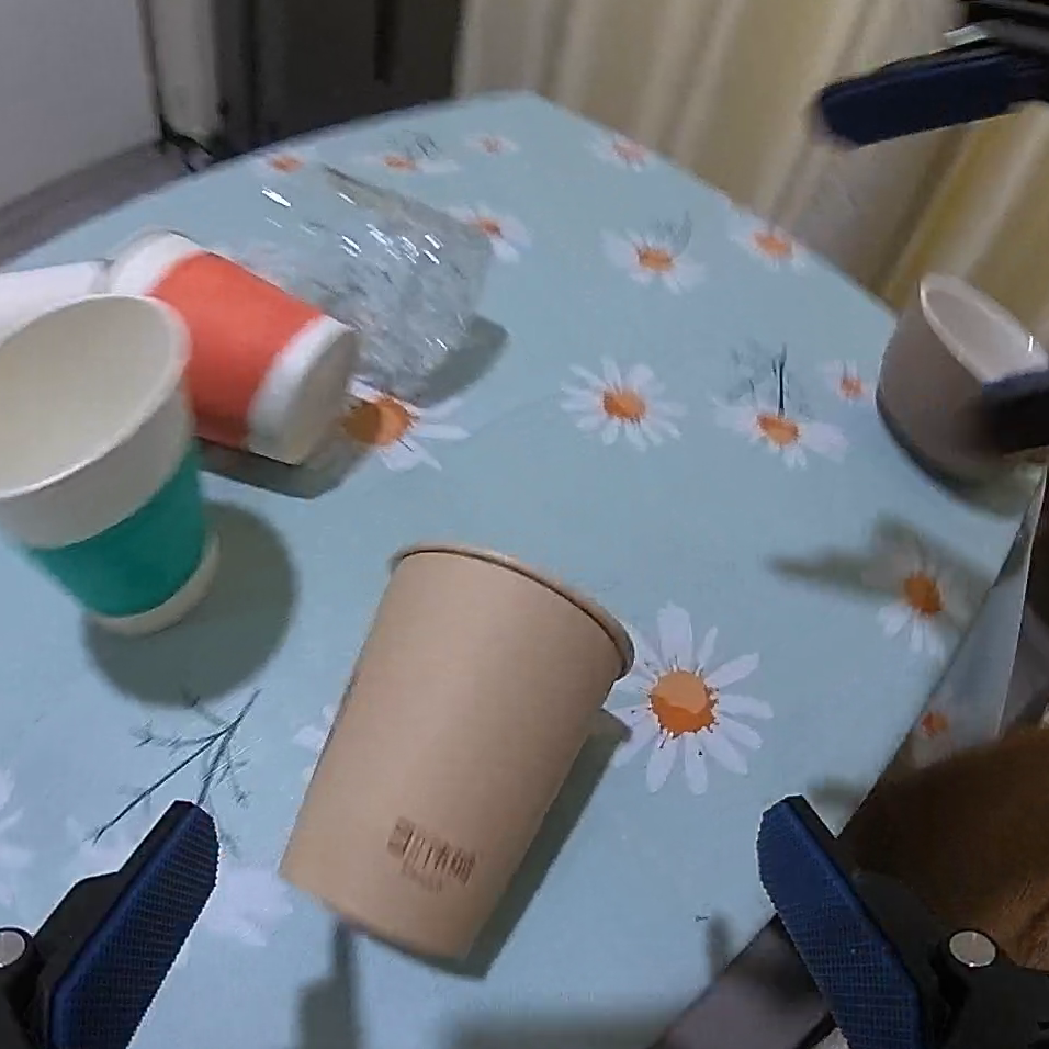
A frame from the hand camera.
**What is the direct line distance between the orange cup at (250, 348) and the teal-banded cup at (86, 480)? Reply in plain English.**
I get 9.1 cm.

**What is the direct line distance between the black-and-white cup at (9, 309) and the bench at (711, 502)? Reply in plain English.**
I get 29.5 cm.

**What is the direct line distance between the beige mug at (952, 370) and the tan paper cup at (459, 754)? Reply in plain English.**
I get 27.7 cm.

**Ignore everything else; how wide is the tan paper cup at (459, 754)? Reply in plain English.**
Maybe 5.7 cm.

**Which is the more distant of the bench at (711, 502) and the tan paper cup at (459, 754)? Reply in plain English.**
the bench

**What would a ruler say the tan paper cup at (459, 754) is, lengthwise? Reply in plain English.**
About 8.9 cm, I think.

